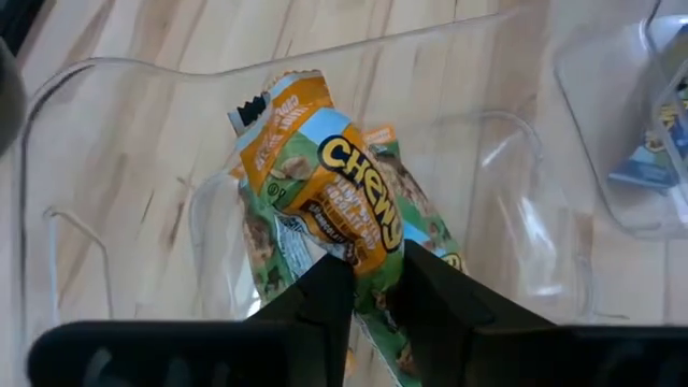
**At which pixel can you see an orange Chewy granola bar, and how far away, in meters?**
<327, 176>, 0.08 m

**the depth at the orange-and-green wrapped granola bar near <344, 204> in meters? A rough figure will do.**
0.08

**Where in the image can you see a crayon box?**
no crayon box in view

